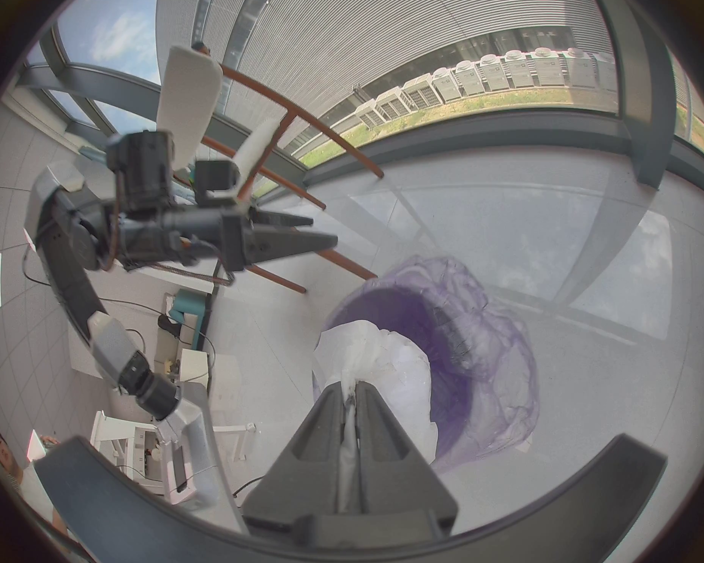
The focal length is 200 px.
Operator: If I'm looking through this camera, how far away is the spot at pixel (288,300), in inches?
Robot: 35.7
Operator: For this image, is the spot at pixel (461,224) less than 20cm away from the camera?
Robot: No.
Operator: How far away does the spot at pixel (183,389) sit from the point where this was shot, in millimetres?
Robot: 295
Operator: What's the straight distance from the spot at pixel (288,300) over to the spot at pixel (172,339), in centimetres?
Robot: 333.5
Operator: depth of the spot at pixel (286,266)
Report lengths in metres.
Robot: 1.030
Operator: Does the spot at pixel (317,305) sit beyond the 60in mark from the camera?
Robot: No.
